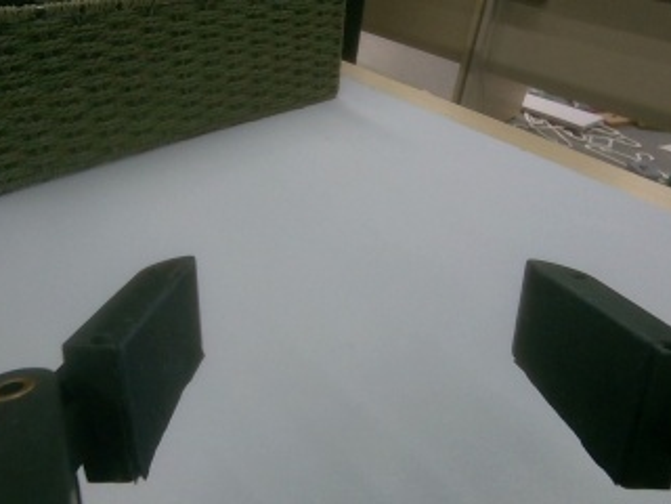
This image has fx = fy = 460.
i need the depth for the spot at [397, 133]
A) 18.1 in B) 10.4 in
A) 18.1 in
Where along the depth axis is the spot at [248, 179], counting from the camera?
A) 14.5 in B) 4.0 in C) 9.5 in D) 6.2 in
A) 14.5 in
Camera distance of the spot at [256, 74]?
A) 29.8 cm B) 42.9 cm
B) 42.9 cm
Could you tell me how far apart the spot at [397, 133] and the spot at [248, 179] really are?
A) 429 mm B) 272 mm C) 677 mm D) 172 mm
D) 172 mm
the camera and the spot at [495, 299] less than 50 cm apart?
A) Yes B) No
A) Yes
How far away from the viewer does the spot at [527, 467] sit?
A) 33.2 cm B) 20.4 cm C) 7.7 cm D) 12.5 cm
B) 20.4 cm
